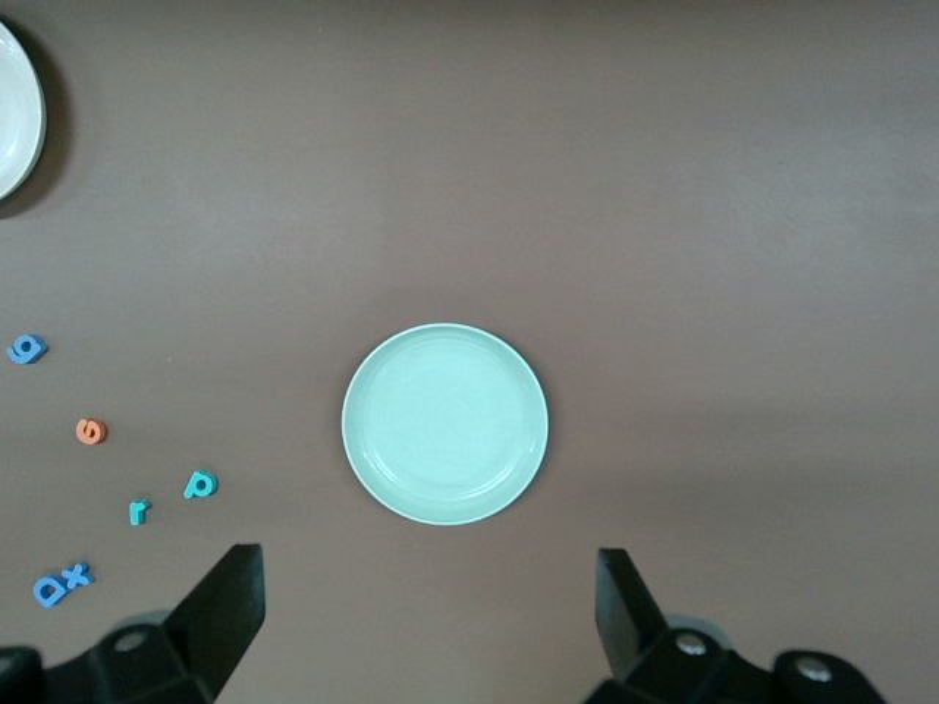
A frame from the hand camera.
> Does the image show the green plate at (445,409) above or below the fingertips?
above
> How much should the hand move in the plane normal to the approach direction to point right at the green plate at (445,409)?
left 1.3 cm, then down 4.1 cm
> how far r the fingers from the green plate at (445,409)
39.9 cm
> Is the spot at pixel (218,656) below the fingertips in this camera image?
yes
